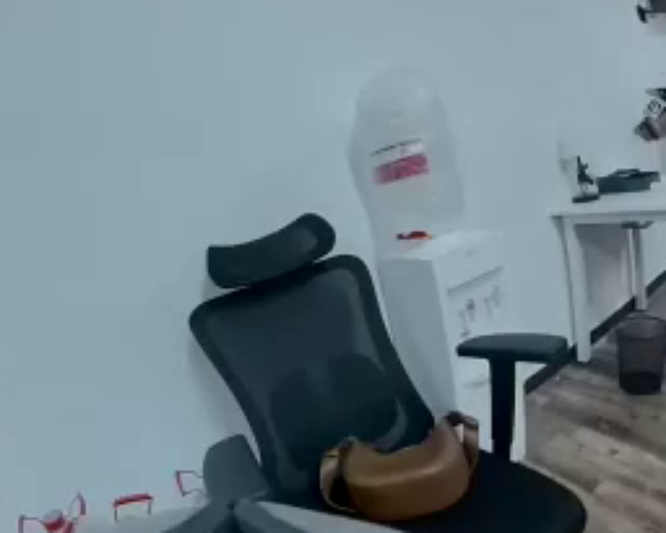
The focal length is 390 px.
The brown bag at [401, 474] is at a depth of 72 cm.
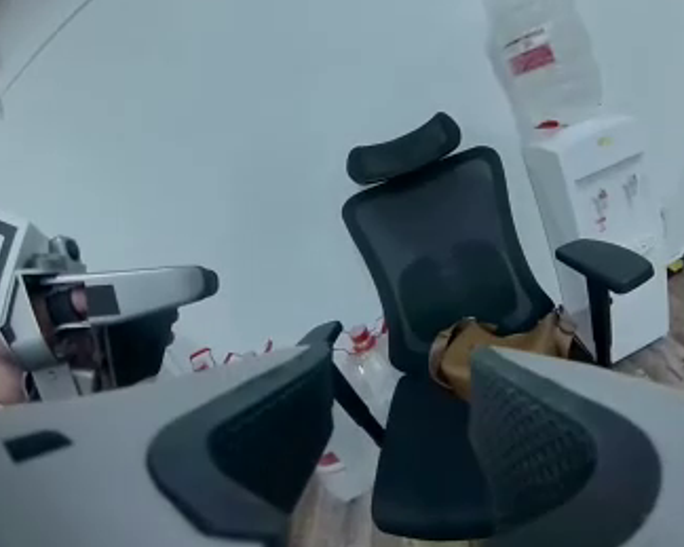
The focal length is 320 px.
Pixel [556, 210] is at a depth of 85 cm.
